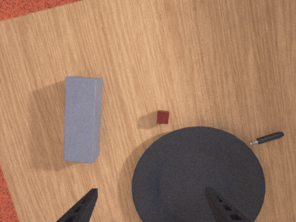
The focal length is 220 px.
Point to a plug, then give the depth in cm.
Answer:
(268, 138), 34.6 cm

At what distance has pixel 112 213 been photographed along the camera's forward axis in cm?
39.5

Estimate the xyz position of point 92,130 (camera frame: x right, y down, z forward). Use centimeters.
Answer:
(-8.3, 2.9, 33.0)

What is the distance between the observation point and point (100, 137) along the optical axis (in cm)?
37.2

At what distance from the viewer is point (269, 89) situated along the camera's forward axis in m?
0.343

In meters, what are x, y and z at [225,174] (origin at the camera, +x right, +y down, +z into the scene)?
(0.130, 0.106, 0.367)

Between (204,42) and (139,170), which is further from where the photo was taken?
(139,170)

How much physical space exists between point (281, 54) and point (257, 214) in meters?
0.262

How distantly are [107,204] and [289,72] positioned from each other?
0.373m

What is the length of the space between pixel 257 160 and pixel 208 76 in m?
0.154

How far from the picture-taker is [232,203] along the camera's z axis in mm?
373

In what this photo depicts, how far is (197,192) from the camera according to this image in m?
0.375

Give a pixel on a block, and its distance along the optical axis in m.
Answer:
[163,117], 0.342 m

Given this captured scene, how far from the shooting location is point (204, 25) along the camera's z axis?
33.2cm

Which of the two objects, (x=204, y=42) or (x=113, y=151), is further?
(x=113, y=151)

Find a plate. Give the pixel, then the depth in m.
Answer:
(186, 176), 0.371 m

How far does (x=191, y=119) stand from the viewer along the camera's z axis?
35.8cm

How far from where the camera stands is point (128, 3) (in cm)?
33.3

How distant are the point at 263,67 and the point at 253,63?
0.016 m
